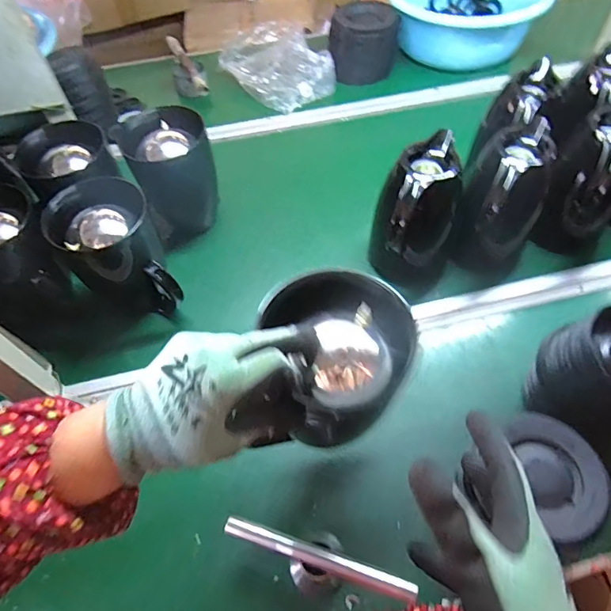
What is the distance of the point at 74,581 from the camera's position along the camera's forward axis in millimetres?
501

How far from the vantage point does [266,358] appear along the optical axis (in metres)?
0.300

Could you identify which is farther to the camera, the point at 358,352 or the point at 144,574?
the point at 144,574

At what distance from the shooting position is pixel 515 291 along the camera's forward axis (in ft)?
2.304

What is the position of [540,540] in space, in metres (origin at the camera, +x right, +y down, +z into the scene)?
(0.134, 0.134, 0.253)

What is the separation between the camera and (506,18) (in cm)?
100.1

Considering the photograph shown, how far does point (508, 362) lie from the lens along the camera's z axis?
2.043 ft

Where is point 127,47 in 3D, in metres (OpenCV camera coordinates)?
(-0.606, -0.874, 1.503)

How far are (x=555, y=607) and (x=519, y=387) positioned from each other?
40.5 cm

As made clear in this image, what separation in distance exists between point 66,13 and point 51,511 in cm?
148.2

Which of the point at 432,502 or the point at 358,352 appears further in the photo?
the point at 358,352

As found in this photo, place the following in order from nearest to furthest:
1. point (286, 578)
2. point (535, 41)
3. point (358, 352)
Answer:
point (358, 352)
point (286, 578)
point (535, 41)

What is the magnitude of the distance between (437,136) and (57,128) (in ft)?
1.822

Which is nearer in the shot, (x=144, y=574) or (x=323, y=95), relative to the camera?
(x=144, y=574)

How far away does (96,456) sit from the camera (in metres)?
0.299

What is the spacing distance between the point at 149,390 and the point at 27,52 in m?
0.776

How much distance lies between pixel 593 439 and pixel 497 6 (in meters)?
1.121

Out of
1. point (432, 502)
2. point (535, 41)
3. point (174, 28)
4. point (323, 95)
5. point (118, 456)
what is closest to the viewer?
point (432, 502)

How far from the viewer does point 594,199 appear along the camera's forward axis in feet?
2.014

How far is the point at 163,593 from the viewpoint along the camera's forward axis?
496 mm

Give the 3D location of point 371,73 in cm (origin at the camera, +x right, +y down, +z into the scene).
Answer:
(15.8, -55.7, 106.1)

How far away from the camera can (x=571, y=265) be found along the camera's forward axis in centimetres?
73.8

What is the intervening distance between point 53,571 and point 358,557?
0.347 metres
